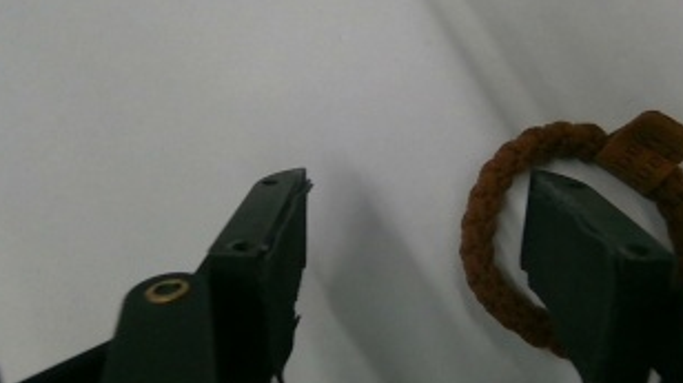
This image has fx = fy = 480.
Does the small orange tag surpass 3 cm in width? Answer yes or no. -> no
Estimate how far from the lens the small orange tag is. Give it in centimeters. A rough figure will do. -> 10
